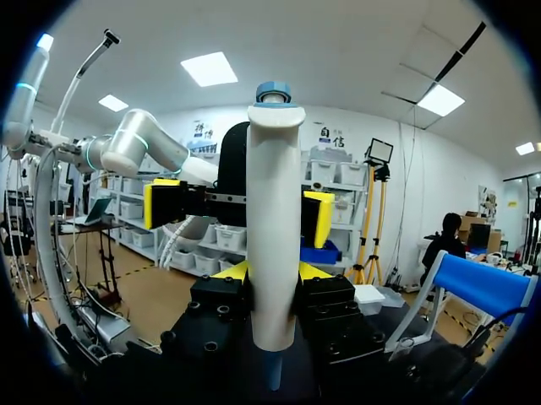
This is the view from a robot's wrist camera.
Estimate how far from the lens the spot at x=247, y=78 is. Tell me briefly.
Close to 1.92 m.
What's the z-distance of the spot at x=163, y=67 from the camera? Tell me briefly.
Somewhere near 1.49 m.
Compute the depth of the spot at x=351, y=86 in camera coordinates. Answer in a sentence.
It's roughly 1.77 m from the lens.
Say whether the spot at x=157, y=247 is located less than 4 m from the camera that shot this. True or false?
True
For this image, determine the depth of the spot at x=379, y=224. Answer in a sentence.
It's roughly 1.77 m from the lens.
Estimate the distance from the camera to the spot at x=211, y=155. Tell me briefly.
Looks like 2.02 m.
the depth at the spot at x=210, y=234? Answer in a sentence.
The depth is 1.92 m.
